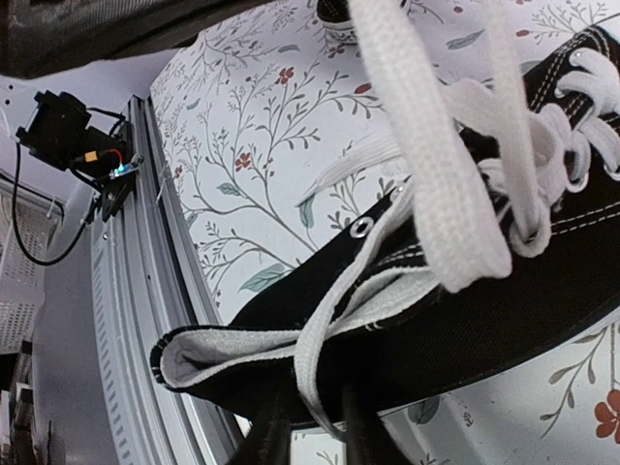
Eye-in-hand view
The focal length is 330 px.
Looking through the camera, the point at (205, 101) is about 0.305 m away.
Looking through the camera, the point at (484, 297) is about 0.086 m away.
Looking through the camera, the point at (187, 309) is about 0.210 m away.
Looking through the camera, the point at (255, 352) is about 0.099 m away.
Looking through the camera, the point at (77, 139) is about 0.330 m away.
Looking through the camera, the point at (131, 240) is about 0.293 m away.
